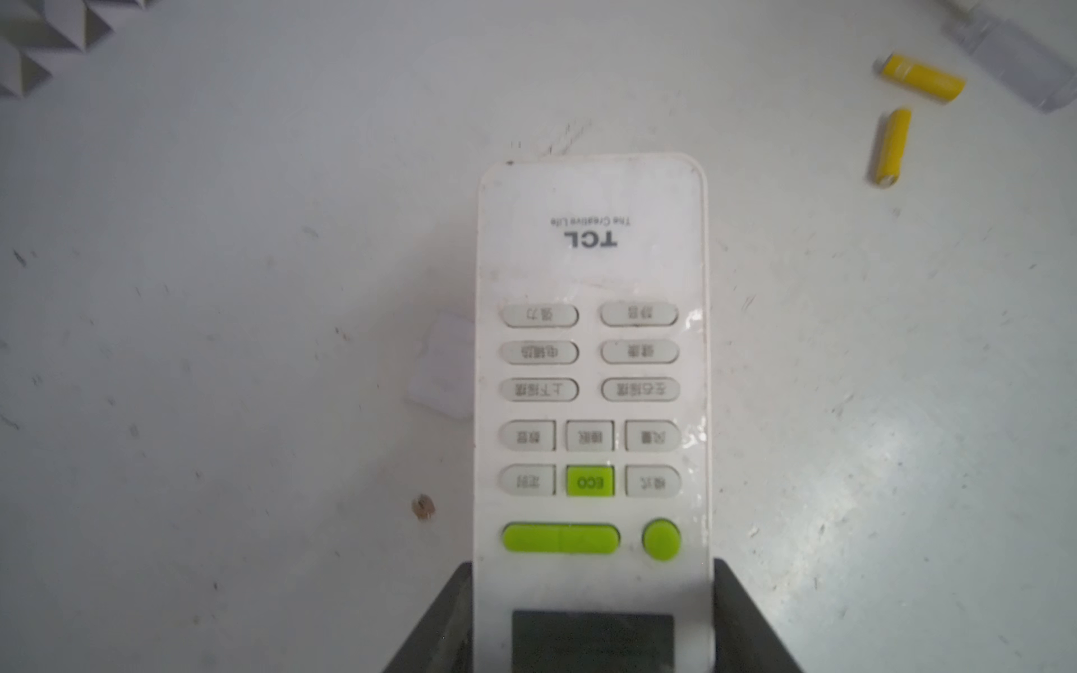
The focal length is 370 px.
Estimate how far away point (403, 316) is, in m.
0.207
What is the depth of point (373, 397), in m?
0.198
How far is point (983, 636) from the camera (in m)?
0.166
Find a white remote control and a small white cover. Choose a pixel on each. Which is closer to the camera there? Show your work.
White remote control: at (592, 350), depth ≈ 8.7 cm
Small white cover: at (443, 367), depth ≈ 19.9 cm
Comparison: 8.7 < 19.9
Closer to the camera: white remote control
